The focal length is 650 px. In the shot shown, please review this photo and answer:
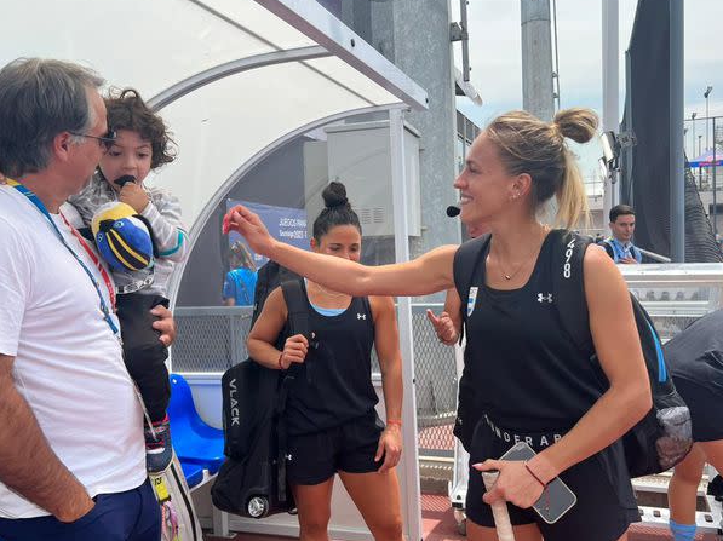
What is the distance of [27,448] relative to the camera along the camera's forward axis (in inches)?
52.9

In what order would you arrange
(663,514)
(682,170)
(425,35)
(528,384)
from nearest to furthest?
(528,384) < (663,514) < (425,35) < (682,170)

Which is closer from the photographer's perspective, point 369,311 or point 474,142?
point 474,142

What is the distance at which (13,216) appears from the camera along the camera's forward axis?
1421 millimetres

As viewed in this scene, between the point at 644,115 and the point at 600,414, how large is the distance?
9408 mm

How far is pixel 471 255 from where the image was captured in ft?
6.61

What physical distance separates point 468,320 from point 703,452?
1.89m

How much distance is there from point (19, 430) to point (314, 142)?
186 inches

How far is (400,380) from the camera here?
2947 mm

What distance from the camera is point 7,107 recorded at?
1468mm

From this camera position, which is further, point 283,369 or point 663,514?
point 663,514

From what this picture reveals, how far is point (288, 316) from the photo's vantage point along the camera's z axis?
2.81m

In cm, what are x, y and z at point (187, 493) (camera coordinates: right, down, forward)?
(-60, 77, 220)

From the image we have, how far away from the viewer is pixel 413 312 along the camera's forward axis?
4888mm

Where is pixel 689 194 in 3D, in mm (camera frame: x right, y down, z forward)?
(4927, -1142, 9698)

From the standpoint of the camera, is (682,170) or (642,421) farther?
(682,170)

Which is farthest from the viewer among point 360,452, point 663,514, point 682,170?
point 682,170

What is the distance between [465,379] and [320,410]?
2.88ft

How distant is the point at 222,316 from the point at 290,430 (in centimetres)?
306

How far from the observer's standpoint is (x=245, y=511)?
2.66m

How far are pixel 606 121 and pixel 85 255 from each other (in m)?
9.40

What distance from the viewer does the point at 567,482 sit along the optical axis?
1.80 m

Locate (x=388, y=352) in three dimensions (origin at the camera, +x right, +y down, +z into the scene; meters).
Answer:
(0.12, 0.38, 2.93)
